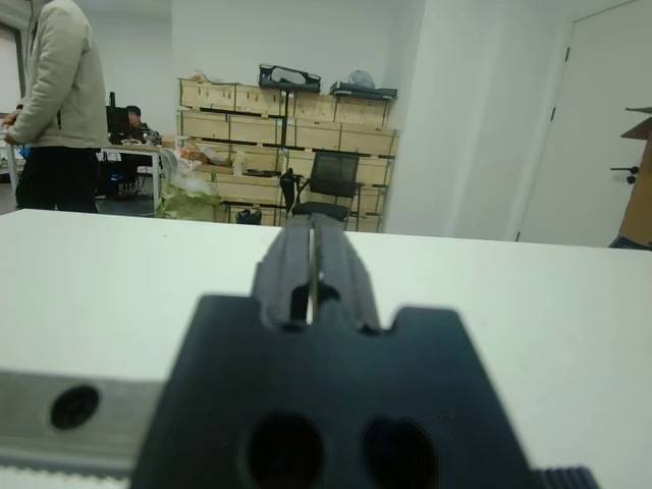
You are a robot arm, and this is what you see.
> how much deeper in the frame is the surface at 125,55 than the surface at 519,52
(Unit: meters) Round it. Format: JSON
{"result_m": 1.2}
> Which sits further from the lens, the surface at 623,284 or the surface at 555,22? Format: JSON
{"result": "surface at 555,22"}
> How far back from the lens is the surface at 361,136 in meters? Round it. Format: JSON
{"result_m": 2.7}
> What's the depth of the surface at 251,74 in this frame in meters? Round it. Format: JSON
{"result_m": 2.9}
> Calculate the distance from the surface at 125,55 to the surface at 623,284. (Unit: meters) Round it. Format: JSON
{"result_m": 4.4}
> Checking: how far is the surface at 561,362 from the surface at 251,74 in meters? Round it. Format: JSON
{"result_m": 3.2}
